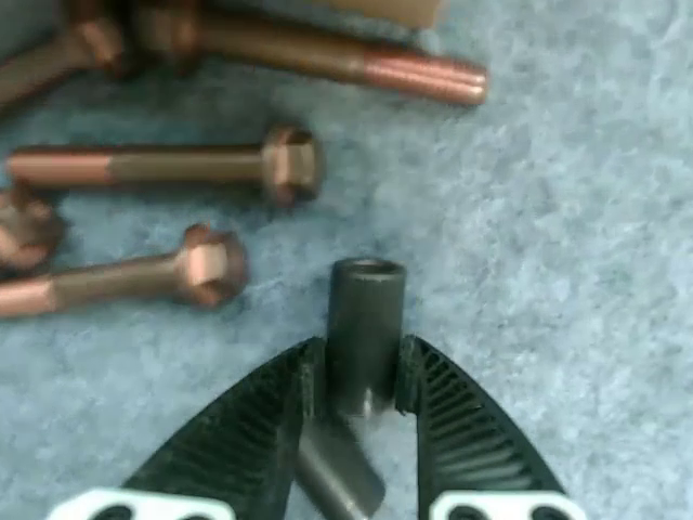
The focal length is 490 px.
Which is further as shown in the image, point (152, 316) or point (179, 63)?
point (152, 316)

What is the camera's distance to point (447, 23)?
108 mm

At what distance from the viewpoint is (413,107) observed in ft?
0.370

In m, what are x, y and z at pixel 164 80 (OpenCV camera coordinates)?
(-0.046, -0.042, 0.115)

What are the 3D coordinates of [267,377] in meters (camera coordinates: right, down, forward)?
(-0.020, 0.026, 0.106)

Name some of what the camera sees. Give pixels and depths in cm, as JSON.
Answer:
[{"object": "black sleeve", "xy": [366, 310], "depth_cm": 10.7}]

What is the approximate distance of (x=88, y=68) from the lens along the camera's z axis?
0.351ft

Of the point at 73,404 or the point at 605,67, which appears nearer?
the point at 605,67

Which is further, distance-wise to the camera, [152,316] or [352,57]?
[152,316]

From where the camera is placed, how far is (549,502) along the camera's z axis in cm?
7.4

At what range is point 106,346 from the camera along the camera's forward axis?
0.425 ft

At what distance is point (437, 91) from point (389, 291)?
0.045 meters

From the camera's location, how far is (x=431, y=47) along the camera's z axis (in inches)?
4.32

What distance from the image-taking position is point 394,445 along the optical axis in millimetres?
132

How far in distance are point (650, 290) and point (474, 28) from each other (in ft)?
0.245

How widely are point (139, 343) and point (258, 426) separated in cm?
5.4

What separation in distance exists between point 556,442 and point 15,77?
15.7cm

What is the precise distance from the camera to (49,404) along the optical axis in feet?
0.440
